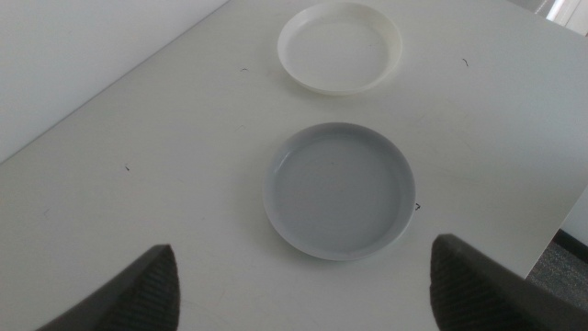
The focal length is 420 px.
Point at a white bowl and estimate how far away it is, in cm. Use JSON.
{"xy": [342, 48], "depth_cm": 67.8}
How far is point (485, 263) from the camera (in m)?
0.098
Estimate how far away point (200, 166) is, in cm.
57.6
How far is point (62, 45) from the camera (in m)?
0.545
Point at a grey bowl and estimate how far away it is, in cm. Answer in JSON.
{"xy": [339, 191], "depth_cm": 52.4}
